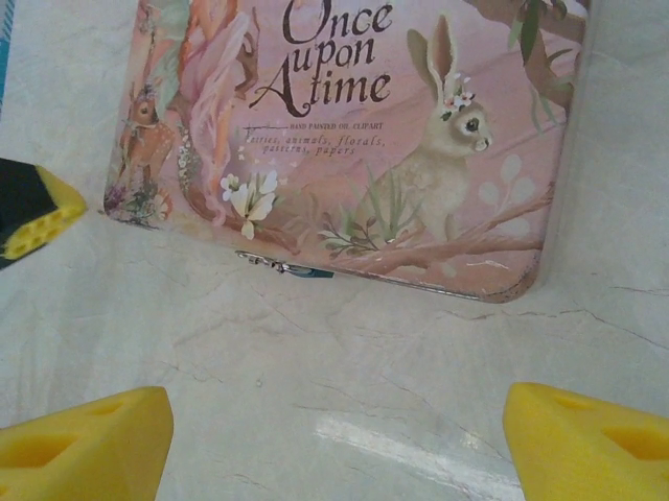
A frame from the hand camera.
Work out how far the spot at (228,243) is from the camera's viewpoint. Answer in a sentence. The spot at (228,243) appears at a camera distance of 19.6 cm.
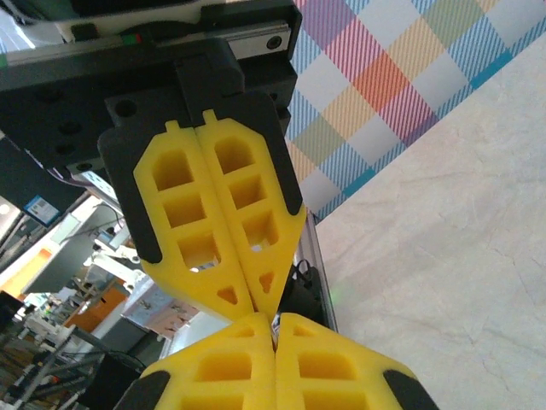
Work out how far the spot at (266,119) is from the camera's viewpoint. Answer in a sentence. The spot at (266,119) appears at a camera distance of 10.2 cm.
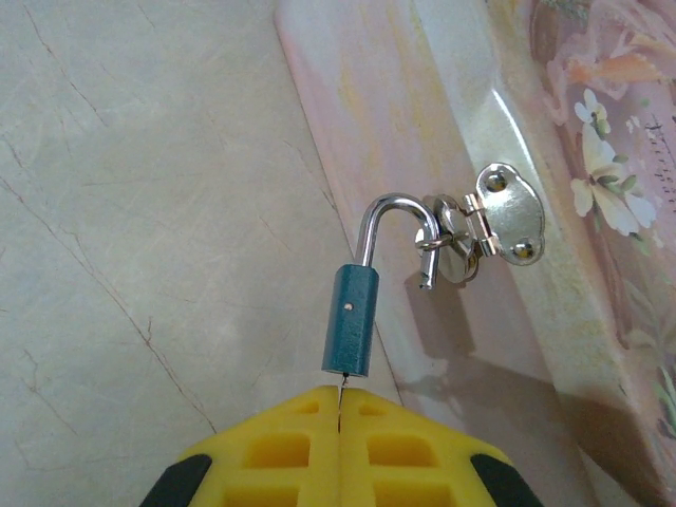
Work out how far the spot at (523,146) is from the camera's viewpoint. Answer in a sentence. The spot at (523,146) appears at a camera distance of 8.1 cm.
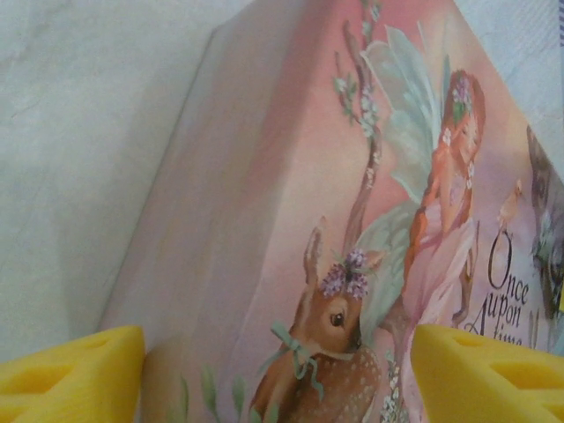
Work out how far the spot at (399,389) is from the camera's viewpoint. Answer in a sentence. The spot at (399,389) appears at a camera distance of 10.2 cm.
